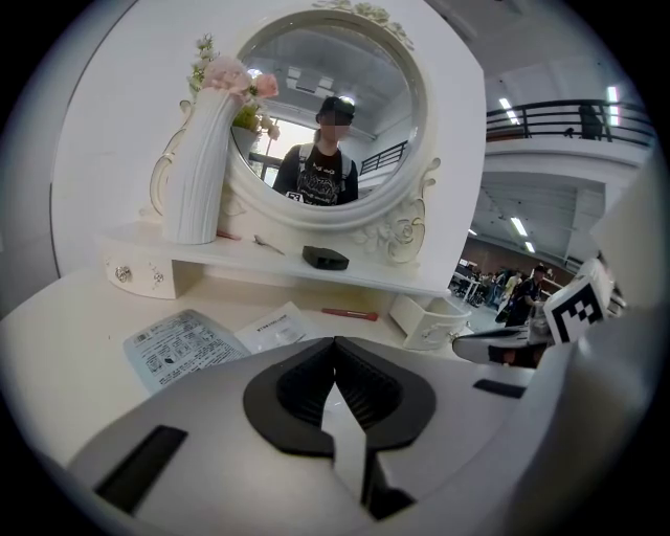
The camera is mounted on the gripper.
Q: So how far away from us is point (383,319) in this picture (cm)?
A: 31.5
Q: Quick one: depth of point (314,407) (cm)?
A: 7.5
Q: What's the distance from my viewpoint to point (288,229) (cm)?
A: 30.5
Q: From the viewpoint of this shot, is point (379,307) under 80 cm away? (yes/no)
A: yes
Q: How far does point (418,197) lie from the point of view of this shot (cm)?
A: 34.8
